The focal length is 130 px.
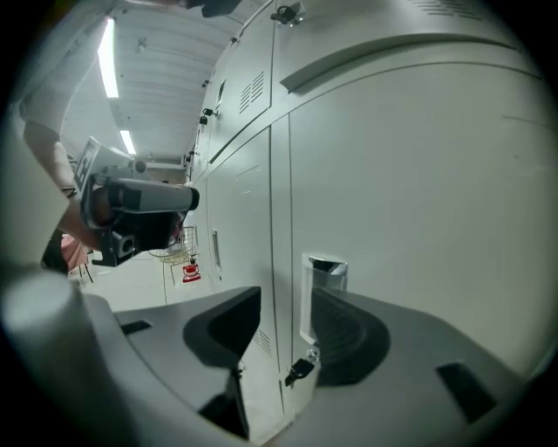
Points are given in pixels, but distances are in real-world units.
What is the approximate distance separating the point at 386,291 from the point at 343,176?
0.088 metres

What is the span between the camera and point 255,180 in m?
0.169

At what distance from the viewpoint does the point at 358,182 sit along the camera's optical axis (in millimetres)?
83

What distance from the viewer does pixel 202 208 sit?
39.4cm

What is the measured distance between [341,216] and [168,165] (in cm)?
552.5

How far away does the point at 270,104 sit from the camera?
0.138m

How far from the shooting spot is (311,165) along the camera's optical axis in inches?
4.30

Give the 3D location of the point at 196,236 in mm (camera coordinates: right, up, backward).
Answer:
(-383, -67, -522)

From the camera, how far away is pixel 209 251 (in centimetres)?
36.9

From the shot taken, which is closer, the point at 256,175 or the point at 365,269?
the point at 365,269

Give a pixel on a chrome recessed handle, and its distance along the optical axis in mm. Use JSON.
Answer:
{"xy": [326, 277], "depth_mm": 105}

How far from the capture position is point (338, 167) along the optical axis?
9.2 centimetres

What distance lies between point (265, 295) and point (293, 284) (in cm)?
6.6

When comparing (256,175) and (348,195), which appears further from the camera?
(256,175)

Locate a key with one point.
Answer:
(301,369)

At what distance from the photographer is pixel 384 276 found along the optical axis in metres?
0.073

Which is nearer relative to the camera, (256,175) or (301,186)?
(301,186)

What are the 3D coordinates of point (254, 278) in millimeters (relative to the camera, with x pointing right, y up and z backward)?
(-44, -88, -191)

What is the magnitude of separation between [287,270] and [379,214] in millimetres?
105
